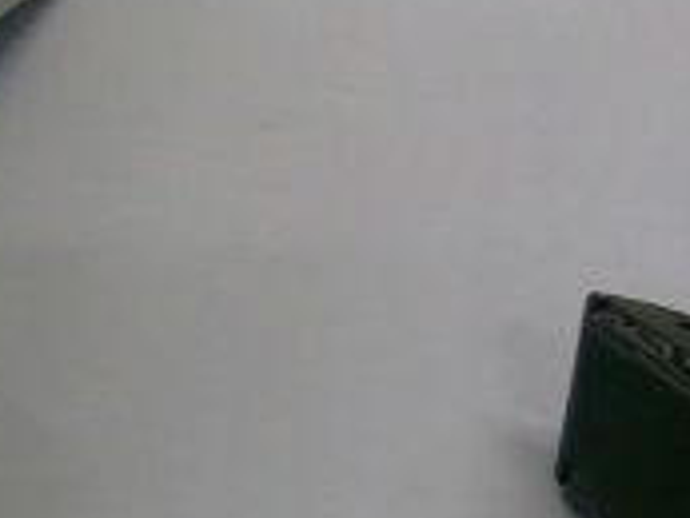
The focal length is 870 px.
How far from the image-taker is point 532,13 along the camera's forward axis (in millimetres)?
182

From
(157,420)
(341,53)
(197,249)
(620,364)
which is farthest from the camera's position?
(341,53)

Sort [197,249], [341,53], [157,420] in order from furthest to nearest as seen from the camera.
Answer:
[341,53] > [197,249] > [157,420]

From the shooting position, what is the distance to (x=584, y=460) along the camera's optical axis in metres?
0.095

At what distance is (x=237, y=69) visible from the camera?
0.523 feet

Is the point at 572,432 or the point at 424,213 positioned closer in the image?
the point at 572,432

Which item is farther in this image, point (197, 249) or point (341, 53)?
point (341, 53)

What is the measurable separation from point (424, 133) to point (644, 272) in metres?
0.041

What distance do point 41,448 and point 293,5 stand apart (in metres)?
0.106

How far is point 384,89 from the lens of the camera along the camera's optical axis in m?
0.161

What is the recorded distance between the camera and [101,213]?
5.19 inches

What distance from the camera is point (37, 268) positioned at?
0.403 feet

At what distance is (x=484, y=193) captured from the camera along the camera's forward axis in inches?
5.78

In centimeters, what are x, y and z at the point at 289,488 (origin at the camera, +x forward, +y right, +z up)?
(10.7, -0.7, -2.8)

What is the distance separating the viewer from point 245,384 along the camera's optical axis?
0.380 feet

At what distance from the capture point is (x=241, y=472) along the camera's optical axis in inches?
4.22

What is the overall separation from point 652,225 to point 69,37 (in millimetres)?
105

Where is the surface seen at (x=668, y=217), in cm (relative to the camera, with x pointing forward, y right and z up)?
(14.9, 4.8, 0.6)

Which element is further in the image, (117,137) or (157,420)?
(117,137)

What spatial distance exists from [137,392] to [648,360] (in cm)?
6.0

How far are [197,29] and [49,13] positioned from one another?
0.030 m

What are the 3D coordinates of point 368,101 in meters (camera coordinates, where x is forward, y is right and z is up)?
(0.158, 0.003, 0.028)

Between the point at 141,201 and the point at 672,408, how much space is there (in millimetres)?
82
